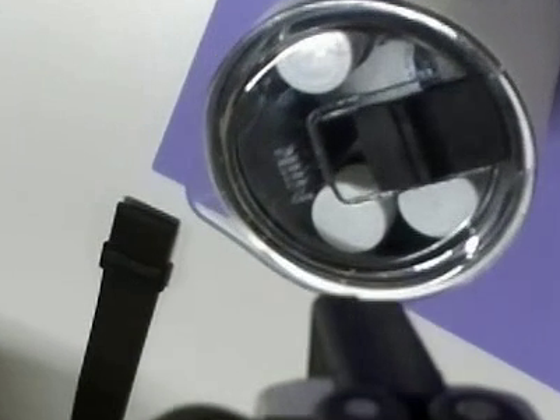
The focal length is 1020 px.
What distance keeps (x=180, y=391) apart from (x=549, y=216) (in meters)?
0.188

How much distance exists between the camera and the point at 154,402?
475 millimetres

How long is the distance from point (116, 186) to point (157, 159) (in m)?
0.025

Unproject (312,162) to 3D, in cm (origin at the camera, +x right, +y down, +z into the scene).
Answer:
(0.8, -1.3, 27.8)

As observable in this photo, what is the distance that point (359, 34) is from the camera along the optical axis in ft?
0.852

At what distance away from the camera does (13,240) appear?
45.2 cm

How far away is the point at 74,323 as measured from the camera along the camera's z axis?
0.465 metres

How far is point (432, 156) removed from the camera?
0.266 metres

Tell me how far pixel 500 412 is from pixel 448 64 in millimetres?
135

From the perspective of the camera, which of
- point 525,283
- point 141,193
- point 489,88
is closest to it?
point 489,88

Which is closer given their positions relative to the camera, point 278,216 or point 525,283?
point 278,216

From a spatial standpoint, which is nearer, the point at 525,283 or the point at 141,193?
the point at 525,283

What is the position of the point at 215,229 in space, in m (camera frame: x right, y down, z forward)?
(-0.027, 0.008, 0.417)

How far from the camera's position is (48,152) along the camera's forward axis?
422mm

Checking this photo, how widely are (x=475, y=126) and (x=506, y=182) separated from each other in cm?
1.7

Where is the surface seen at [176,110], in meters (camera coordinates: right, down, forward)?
(-0.040, -0.038, 0.393)

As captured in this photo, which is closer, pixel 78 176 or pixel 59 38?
pixel 59 38

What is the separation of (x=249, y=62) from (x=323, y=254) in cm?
5.9

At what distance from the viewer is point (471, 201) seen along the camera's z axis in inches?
10.65

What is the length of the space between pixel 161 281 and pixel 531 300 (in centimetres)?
15.1

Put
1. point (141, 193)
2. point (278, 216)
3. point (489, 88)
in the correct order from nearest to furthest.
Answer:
point (489, 88), point (278, 216), point (141, 193)

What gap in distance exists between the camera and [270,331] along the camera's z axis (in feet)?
1.424

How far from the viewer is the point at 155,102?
1.298 ft
